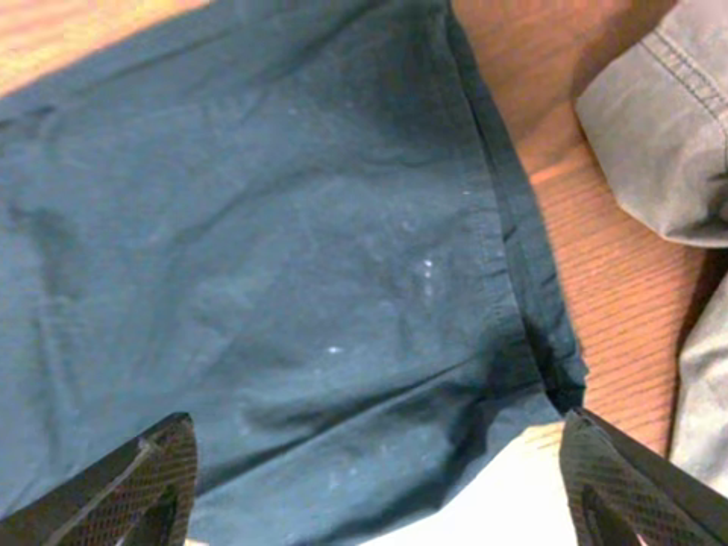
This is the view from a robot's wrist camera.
- What's the camera depth reading for point (260, 231)? Roughly is fine.
- About 28 centimeters
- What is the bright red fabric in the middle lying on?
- The fabric in the middle is dark blue, not red, and it lies on a wooden surface.
- distance from camera to point (689, 67)? Roughly is fine.
- About 22 centimeters
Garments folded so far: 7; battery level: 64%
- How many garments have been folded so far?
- So far, 7 garments have been folded.
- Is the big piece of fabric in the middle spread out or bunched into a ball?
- spread out mostly flat
- What is the distance between the camera and the navy cloth at pixel (243, 273)? Roughly is fine.
- About 28 centimeters
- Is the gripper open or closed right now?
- The gripper is open, with its two fingers wide apart.
